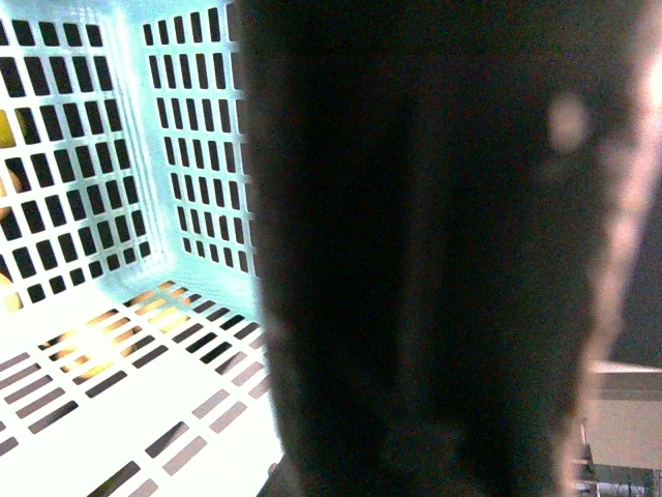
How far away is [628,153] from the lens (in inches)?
3.03

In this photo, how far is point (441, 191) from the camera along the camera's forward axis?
78 millimetres

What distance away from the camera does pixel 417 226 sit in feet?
0.26

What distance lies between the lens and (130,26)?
11.05 inches

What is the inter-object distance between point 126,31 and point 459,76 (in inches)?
11.47

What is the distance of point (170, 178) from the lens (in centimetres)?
30.0

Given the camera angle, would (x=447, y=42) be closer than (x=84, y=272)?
Yes

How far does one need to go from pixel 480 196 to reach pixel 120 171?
28.8cm

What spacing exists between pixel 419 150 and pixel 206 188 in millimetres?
252

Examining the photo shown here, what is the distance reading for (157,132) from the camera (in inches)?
11.82

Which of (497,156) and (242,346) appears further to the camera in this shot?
(242,346)

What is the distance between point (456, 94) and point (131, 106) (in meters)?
0.30

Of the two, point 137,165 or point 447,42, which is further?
point 137,165

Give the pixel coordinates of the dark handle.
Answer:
(414, 259)

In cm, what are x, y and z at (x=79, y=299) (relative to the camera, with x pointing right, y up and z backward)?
(-17.9, -3.2, -29.2)

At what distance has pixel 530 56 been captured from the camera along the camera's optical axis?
7.1 cm

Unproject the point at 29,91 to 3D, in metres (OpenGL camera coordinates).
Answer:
(-0.187, 0.101, -0.254)

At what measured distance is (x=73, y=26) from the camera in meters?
0.27
